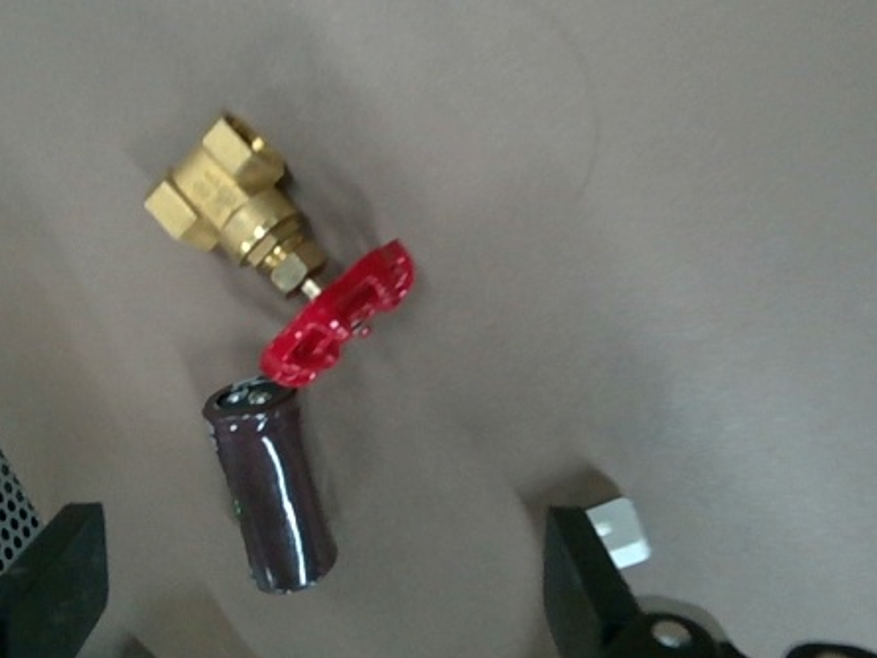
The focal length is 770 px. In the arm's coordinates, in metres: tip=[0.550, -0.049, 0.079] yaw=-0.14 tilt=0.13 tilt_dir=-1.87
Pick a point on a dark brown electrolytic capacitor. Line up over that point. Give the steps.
Dark brown electrolytic capacitor: at (255, 414)
Going straight down, the gripper lands at: (346, 395)
Offset right in the picture: about -0.026 m
Offset up in the picture: about 0.004 m
Picture right, in the arm's axes = (cos(yaw), sin(yaw)) = (cos(-0.14), sin(-0.14)) = (0.990, -0.140)
Picture up, in the arm's axes = (-sin(yaw), cos(yaw)) = (0.140, 0.990)
Move = offset right * picture right + offset up * picture up = -0.026 * (0.990, -0.140) + 0.004 * (0.140, 0.990) = (-0.025, 0.008) m
Target = tip + move = (0.550, -0.049) + (-0.025, 0.008) = (0.525, -0.041) m
Length of the move = sqrt((-0.025)^2 + 0.008^2) = 0.026 m
Lined up before moving (within 0.02 m)? 0.026 >= 0.02, so no
